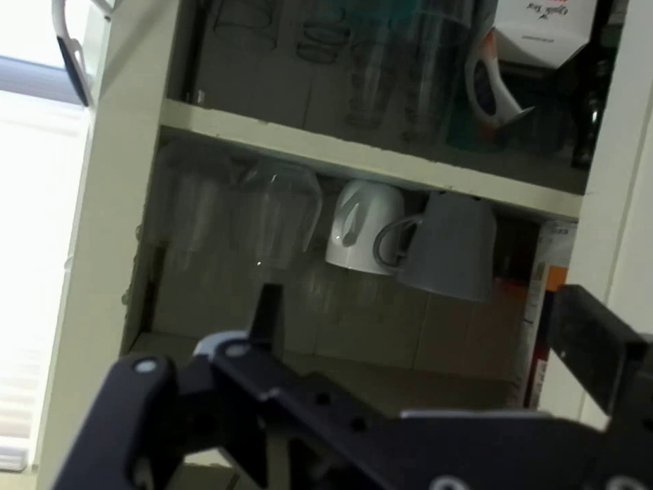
| camera range to point (x=74, y=337) | 39.6 centimeters |
| depth reading for point (x=607, y=278) | 43.2 centimeters |
| point (x=619, y=457) depth from viewpoint | 7.5 centimeters |
| point (x=298, y=181) vs point (x=647, y=95) depth delta | 9.5 centimeters |
| direct distance point (x=607, y=278)–point (x=433, y=167) | 17.7 centimeters |
| camera-to-point (x=433, y=167) distance | 46.1 centimeters |
| true distance point (x=230, y=364) to point (x=619, y=457) | 7.4 centimeters |
| depth of point (x=230, y=364) | 10.9 centimeters |
